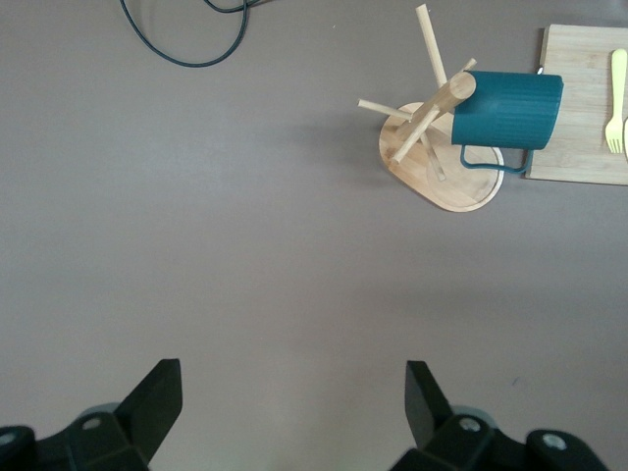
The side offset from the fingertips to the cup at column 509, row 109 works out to 20.4 cm to the right.
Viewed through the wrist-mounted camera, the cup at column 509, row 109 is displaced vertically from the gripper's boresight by 17.4 cm up.
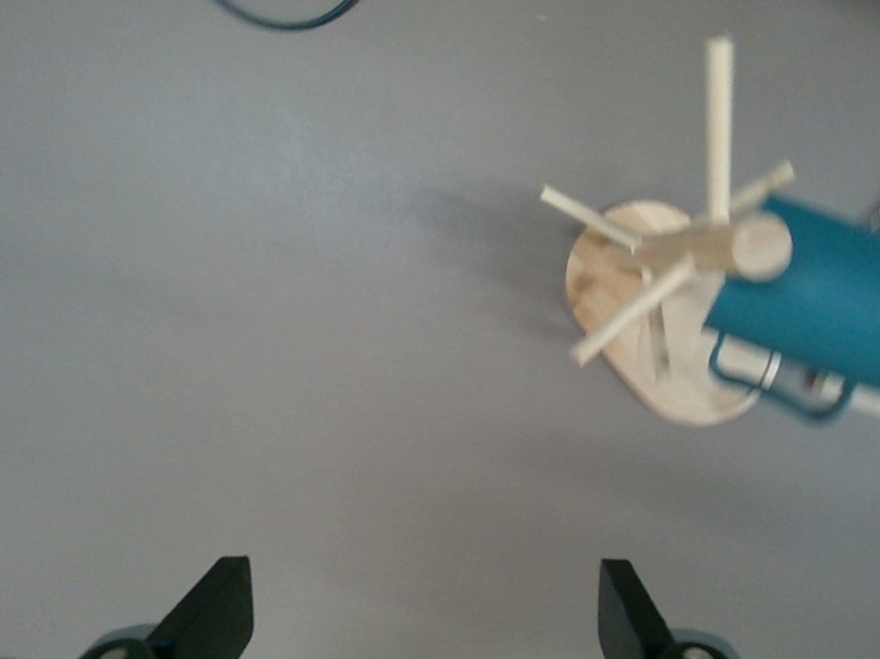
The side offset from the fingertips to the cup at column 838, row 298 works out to 18.6 cm to the right.
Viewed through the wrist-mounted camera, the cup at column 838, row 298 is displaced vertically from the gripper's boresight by 8.6 cm up.
